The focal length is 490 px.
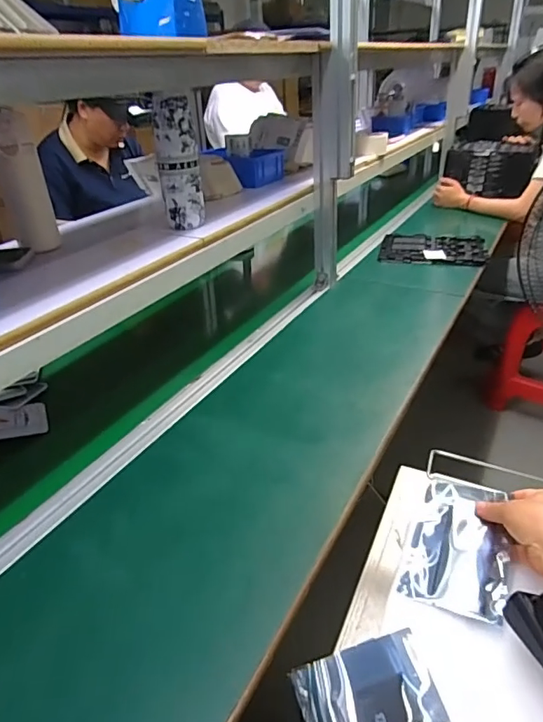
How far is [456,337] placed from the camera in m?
1.765

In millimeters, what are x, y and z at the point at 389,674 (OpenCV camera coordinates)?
(81, 215, 340)

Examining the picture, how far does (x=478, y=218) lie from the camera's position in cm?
161.6

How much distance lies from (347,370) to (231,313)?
699mm

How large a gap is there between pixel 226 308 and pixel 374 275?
44.9 centimetres

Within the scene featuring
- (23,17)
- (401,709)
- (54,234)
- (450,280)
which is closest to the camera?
(401,709)

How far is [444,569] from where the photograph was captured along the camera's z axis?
1.651 feet

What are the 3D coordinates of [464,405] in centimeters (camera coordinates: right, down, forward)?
(74.2, 17.1, 191.3)

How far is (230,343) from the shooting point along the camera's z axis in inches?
36.58

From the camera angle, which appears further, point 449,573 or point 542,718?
point 449,573

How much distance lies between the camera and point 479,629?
1.494 ft

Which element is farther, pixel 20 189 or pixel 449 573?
pixel 20 189

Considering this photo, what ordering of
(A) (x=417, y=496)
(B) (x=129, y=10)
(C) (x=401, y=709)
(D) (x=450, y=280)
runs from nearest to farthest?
(C) (x=401, y=709) → (A) (x=417, y=496) → (B) (x=129, y=10) → (D) (x=450, y=280)

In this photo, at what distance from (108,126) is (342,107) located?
0.791m

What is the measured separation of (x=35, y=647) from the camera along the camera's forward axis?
46.3 centimetres

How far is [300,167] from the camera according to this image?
1.203m

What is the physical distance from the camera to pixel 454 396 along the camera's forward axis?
190.6 centimetres

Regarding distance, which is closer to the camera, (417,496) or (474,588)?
(474,588)

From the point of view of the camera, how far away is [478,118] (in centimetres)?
227.9

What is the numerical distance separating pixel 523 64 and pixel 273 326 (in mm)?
1129

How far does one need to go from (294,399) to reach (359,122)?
1485 mm

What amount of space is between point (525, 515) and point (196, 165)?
0.652 m

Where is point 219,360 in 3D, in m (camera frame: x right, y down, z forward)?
(-0.091, -0.001, 0.862)
